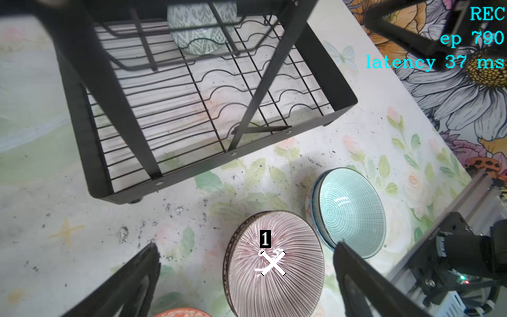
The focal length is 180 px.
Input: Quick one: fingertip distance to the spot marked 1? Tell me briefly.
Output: It measures 16.2 cm.
